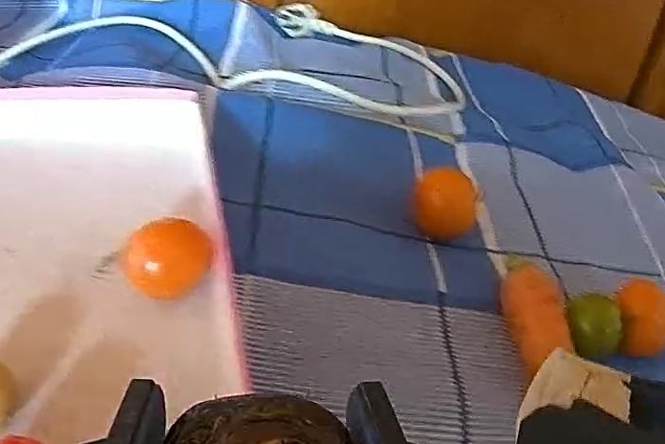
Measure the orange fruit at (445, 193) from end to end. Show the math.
True span: about 3.8 cm
Edge pixels: (445, 167), (445, 239)
Apparent span = 239 - 167 = 72 px
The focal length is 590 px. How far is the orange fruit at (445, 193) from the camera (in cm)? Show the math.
Depth = focal length * true span / apparent span = 590 * 3.8 / 72 = 31.1 cm
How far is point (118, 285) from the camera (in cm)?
24.7
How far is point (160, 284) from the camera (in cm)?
23.0
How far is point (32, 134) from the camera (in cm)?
31.9
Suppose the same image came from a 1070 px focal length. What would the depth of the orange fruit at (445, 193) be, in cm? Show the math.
Depth = focal length * true span / apparent span = 1070 * 3.8 / 72 = 56.5 cm
